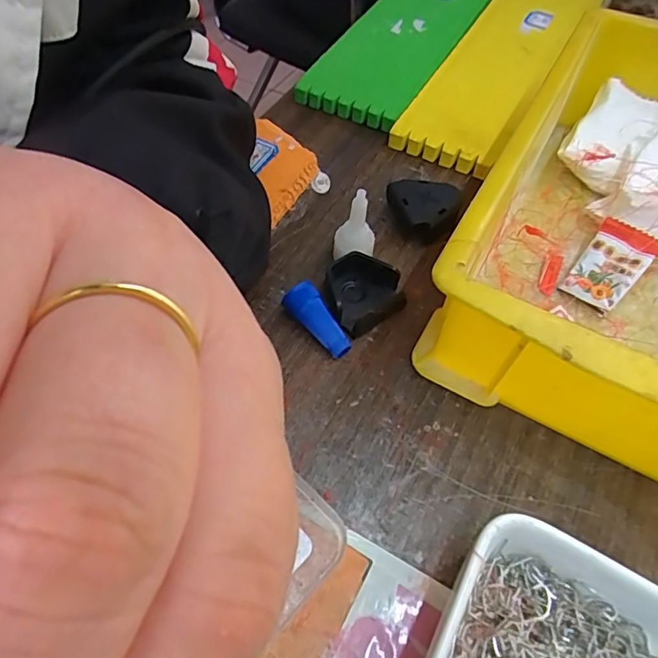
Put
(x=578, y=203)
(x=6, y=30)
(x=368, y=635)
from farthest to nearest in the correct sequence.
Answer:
(x=578, y=203)
(x=368, y=635)
(x=6, y=30)

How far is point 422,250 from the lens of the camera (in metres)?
0.293

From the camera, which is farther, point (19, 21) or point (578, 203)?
point (578, 203)

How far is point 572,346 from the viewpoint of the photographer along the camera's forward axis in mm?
175

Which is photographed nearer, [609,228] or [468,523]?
[468,523]

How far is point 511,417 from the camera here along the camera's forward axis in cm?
24.2

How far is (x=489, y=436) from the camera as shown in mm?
236

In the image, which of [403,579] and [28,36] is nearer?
[28,36]

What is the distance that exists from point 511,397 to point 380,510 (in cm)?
7.7

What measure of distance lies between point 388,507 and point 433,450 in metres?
0.033

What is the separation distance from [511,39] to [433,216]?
10.00 inches

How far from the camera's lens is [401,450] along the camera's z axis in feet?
0.750

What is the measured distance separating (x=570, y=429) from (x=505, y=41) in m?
0.363

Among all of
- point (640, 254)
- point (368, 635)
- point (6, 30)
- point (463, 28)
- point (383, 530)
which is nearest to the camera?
point (6, 30)

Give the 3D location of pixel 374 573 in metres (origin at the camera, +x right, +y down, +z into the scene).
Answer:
(0.017, 0.092, 0.201)

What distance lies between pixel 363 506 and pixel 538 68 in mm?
362

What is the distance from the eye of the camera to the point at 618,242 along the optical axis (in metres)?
0.275

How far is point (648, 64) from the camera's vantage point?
0.315 metres

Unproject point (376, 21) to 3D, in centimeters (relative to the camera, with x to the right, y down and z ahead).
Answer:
(3.8, -24.9, 40.6)

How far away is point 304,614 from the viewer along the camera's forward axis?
0.189 m

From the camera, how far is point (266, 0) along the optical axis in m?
0.889

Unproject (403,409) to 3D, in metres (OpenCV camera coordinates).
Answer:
(0.033, 0.036, 0.240)

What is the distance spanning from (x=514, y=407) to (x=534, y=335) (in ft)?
0.242
